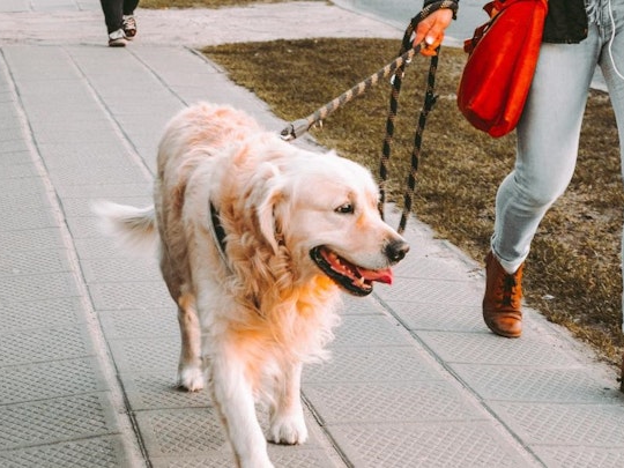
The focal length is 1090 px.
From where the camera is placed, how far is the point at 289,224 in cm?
323

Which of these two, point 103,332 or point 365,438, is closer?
point 365,438

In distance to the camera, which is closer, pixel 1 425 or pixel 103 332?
pixel 1 425

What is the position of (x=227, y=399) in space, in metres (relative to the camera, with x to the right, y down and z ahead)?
(-0.26, 0.51, 3.35)

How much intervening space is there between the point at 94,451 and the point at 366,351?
1.38 metres

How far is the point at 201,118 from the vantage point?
13.3 feet

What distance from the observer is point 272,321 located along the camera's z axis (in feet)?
11.2

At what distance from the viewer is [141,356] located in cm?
444

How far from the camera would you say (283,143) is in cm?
351

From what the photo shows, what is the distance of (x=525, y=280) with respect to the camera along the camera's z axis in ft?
18.3

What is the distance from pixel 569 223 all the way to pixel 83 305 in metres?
3.04

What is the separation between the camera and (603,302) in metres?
5.25

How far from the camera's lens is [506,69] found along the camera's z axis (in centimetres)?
423

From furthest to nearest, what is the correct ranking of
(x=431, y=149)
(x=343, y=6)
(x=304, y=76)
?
(x=343, y=6) → (x=304, y=76) → (x=431, y=149)

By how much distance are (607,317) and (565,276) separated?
52cm

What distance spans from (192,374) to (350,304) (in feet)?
3.85

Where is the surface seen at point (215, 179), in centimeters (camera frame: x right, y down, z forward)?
(-30, -17, 340)

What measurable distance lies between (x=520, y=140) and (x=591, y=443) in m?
1.25

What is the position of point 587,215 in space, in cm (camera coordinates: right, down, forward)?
(168, -11, 665)

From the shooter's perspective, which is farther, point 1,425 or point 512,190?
point 512,190

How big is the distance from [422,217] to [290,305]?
127 inches

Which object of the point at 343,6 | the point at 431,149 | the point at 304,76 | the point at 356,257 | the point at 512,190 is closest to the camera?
the point at 356,257

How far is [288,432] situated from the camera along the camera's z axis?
3.76 meters
